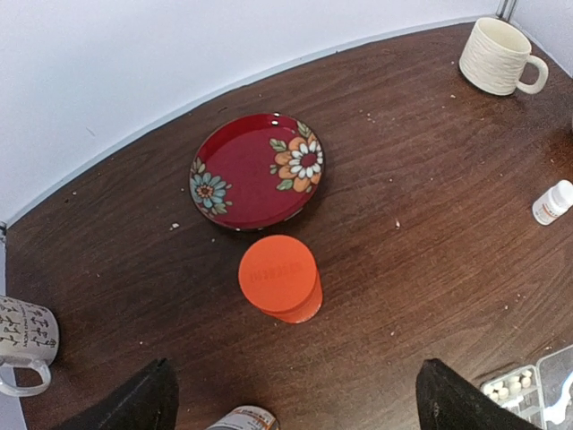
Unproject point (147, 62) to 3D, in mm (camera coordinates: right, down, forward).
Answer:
(-203, -222, 340)

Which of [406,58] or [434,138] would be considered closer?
[434,138]

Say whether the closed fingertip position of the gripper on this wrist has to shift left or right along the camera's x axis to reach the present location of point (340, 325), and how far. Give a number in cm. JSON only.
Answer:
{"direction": "right", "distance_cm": 4.3}

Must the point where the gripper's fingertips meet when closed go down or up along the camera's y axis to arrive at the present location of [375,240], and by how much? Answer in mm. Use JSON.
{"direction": "up", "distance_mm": 36}

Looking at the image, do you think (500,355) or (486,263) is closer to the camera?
(500,355)

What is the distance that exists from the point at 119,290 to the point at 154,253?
0.216 ft

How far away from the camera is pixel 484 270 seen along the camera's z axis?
0.897 feet

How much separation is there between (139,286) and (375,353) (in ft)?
0.878

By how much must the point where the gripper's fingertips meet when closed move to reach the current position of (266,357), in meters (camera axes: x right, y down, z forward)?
(-0.029, 0.076, 0.178)

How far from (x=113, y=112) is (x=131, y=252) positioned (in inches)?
8.64

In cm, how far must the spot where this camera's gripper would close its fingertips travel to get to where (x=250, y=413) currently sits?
17.0

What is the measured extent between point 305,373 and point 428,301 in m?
0.138

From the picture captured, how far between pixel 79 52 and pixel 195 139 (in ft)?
0.681

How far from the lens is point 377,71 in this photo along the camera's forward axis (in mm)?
398

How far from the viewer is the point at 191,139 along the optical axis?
0.387 m

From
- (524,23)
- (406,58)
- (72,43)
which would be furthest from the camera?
(524,23)

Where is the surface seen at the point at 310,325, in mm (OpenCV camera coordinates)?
(15, 97, 278)

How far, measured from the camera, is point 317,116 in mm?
374

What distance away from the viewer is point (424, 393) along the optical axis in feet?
0.271

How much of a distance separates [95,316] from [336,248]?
0.302m

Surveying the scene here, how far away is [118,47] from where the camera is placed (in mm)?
301

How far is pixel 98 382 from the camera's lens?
0.273 m

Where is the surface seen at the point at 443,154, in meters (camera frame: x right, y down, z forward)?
(0.182, -0.085, 0.332)

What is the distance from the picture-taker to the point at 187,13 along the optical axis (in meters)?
0.308

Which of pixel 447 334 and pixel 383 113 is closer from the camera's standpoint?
pixel 447 334

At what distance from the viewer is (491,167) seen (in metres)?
0.317

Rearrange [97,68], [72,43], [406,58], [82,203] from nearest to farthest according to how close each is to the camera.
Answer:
[72,43], [97,68], [82,203], [406,58]
